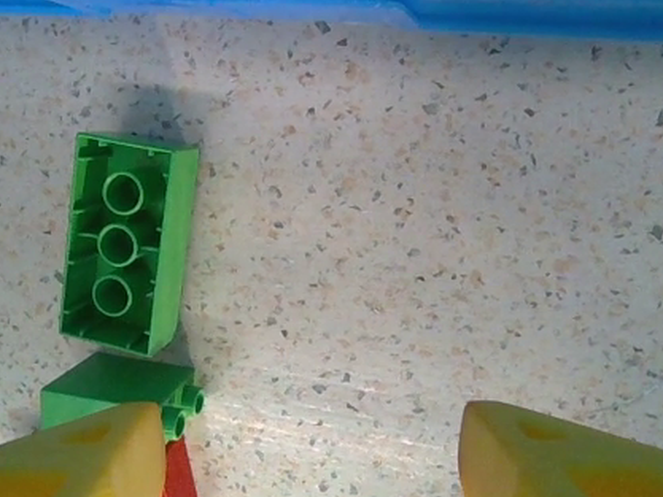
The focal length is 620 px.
1. To put the small green lego at 105,380 dead centre, is aiming the camera a bit more to the right the correct fix?
No.
2. Pushing the small green lego at 105,380 from its right side in the image, would it travel toward the edge or the middle of the photo?
The edge.
3. Suppose the image is rotated 180 degrees. Which of the long green lego at 134,188 or the small green lego at 105,380 would end up nearer the top edge?
The small green lego.
